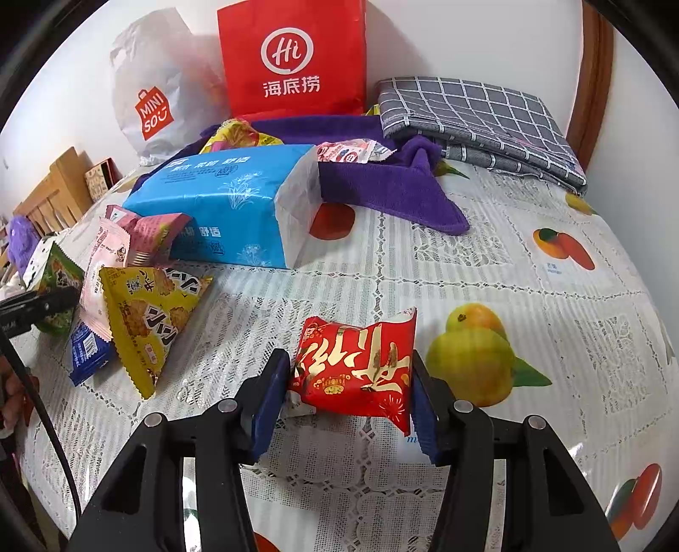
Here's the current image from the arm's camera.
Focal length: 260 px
Depth reading at the yellow triangular packet located at (149,314)?
Options: 17.0 centimeters | 6.8 centimeters | 10.8 centimeters | 4.3 centimeters
Answer: 10.8 centimeters
What is the depth value of pixel (184,365)?
Options: 12.3 centimeters | 22.7 centimeters | 6.6 centimeters
Answer: 12.3 centimeters
Which object, pixel (421,330) or pixel (279,433), has more distance to the camera?
Options: pixel (421,330) | pixel (279,433)
Answer: pixel (421,330)
distance from the yellow triangular packet located at (149,314) to pixel (184,365)?
Options: 3.5 centimeters | 14.0 centimeters | 7.0 centimeters
Answer: 3.5 centimeters
Tell me how far into the scene pixel (448,89) sits, measured from the camera.
Options: 55.4 centimeters | 33.8 centimeters
Answer: 33.8 centimeters
